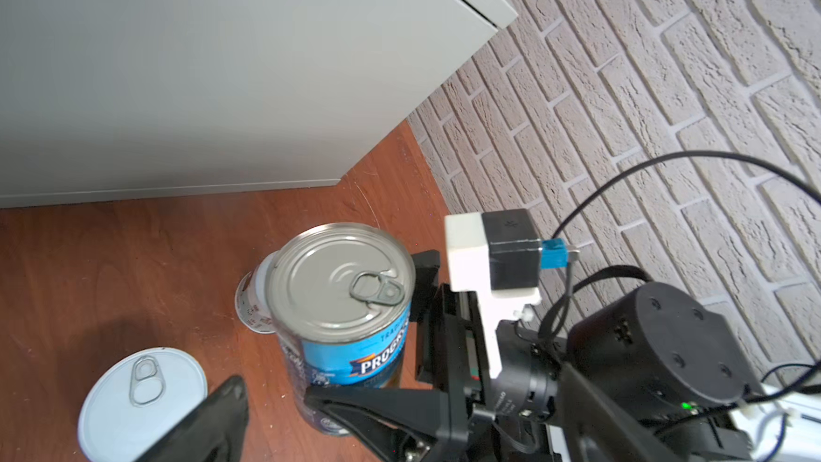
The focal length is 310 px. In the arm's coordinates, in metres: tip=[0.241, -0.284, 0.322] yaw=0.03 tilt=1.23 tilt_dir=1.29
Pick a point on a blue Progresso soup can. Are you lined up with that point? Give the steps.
Blue Progresso soup can: pixel (342, 273)
Spot straight below the gripper: (172, 440)
Gap right in the image ≈ 0.014 m
Gap up in the image ≈ 0.067 m
Image right, in the arm's axes = (cos(yaw), sin(yaw)) = (cos(0.03), sin(0.03)) = (1.000, 0.030)
Image up, in the arm's axes = (-sin(yaw), cos(yaw)) = (-0.030, 1.000)
Move = gap right × image right + gap up × image up = 0.014 × (1.000, 0.030) + 0.067 × (-0.030, 1.000) = (0.012, 0.067) m
Goal = tip + move = (0.241, -0.284) + (0.012, 0.067) = (0.253, -0.217) m
Length of the move = √(0.012² + 0.067²) = 0.068 m
Lined up (within 0.02 m)? 0.068 ≥ 0.02, so no
